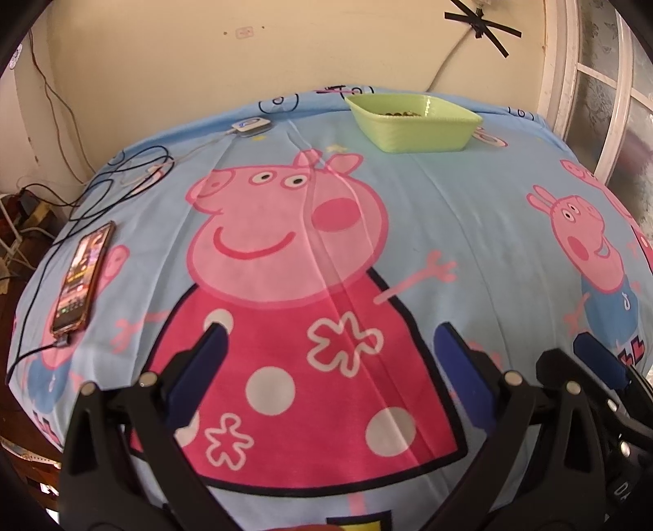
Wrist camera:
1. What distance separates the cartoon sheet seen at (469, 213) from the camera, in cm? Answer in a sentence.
The camera is 20.8 centimeters from the cartoon sheet seen at (469, 213).
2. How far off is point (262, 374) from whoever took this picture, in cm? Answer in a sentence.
It's 13.3 centimeters away.
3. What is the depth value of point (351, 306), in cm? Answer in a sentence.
That's 15.8 centimeters.
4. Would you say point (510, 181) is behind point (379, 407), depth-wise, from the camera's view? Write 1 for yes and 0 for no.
1
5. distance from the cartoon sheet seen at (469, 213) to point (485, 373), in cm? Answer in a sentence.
My estimate is 18.3 centimeters.
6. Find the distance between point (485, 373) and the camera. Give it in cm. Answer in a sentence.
I'd estimate 6.5 centimeters.
